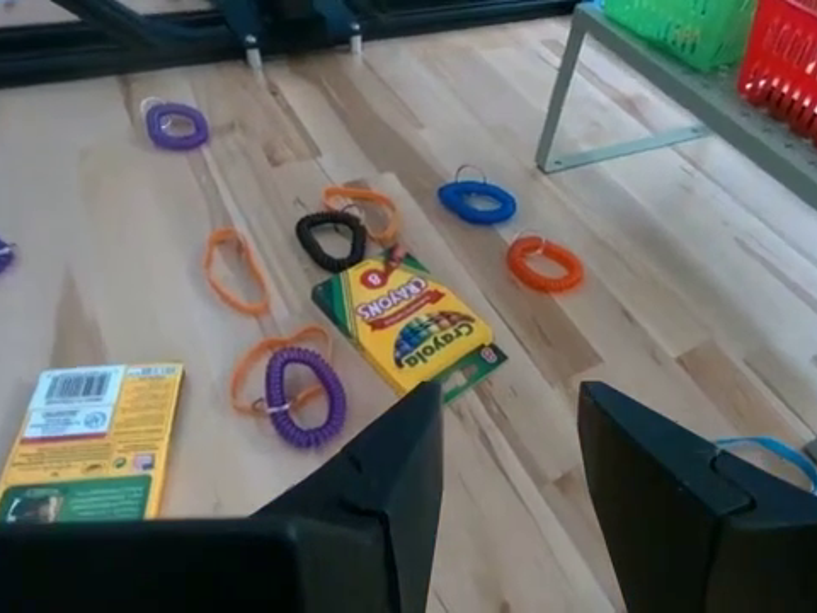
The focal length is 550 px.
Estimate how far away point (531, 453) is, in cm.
30.8
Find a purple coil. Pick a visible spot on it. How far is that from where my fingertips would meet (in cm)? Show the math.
Where the fingertips would meet: pixel (522, 397), depth ≈ 10.9 cm
Purple coil: pixel (305, 436), depth ≈ 28.9 cm
Ahead = object depth - fingertip depth = 28.9 - 10.9 = 18.0 cm
Right of the fingertips ≈ -9.7 cm
Down from the fingertips ≈ 5.2 cm
Straight-line distance = sqrt(ahead^2 + right^2 + down^2) = sqrt(18.0^2 + (-9.7)^2 + 5.2^2) = 21.1 cm
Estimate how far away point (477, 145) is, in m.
0.495
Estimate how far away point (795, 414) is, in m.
0.345
